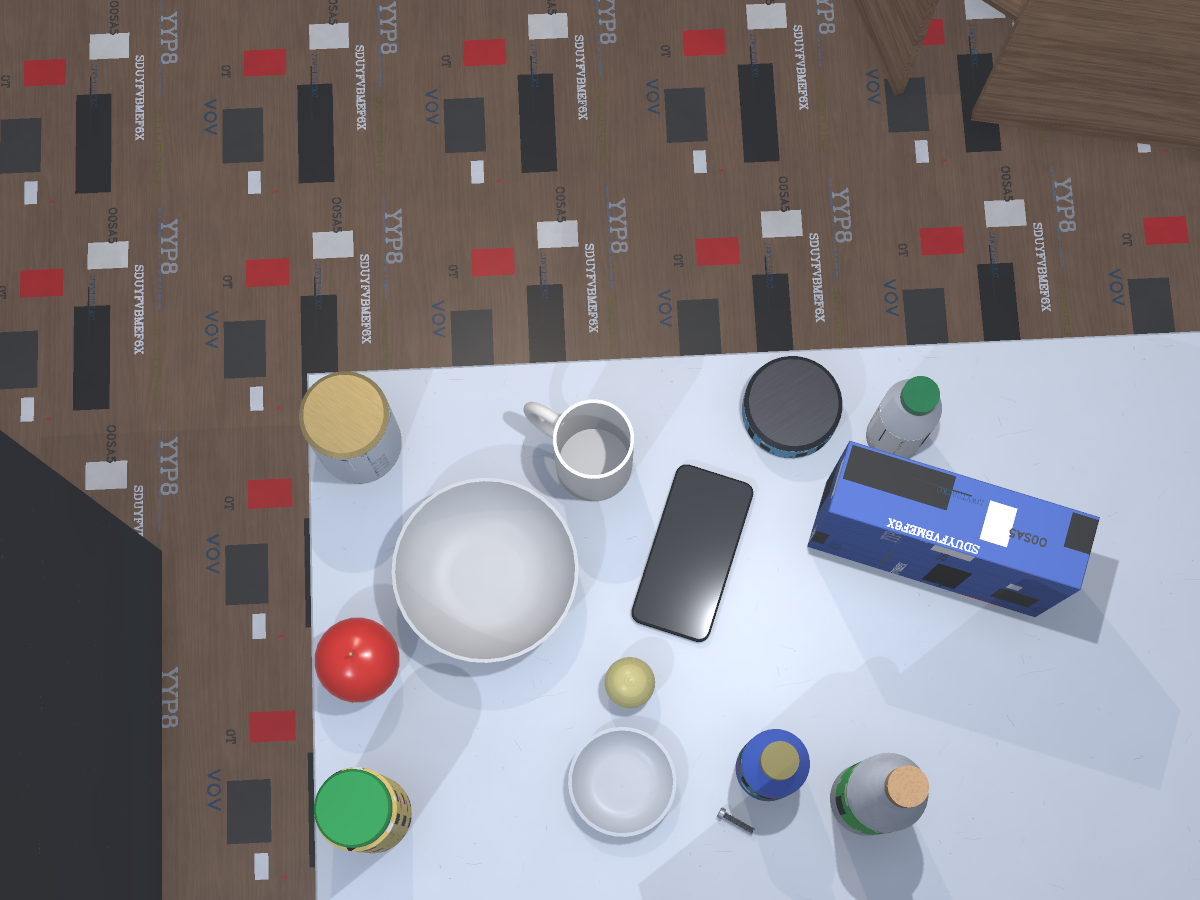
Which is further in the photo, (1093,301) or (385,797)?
(1093,301)

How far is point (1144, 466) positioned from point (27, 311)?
161.0cm

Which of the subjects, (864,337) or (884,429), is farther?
(864,337)

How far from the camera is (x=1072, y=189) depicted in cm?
269.2

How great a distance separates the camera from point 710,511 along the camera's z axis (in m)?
1.66

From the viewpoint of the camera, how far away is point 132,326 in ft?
8.69

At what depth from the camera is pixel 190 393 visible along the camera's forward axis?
262.9cm

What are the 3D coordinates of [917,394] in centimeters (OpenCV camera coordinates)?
(25.4, -4.4, 154.0)

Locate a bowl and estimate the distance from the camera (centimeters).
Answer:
[622, 781], 161.6 centimeters

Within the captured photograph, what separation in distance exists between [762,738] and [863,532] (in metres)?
0.18

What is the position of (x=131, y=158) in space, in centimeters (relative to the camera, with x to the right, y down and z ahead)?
(-65.8, -40.9, 270.3)

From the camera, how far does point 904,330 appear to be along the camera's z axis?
2.65 metres

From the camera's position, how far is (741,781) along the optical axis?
1.59 meters

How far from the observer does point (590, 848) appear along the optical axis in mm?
1608

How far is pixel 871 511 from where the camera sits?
150.5 cm

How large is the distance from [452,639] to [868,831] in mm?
379

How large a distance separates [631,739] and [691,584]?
142 mm
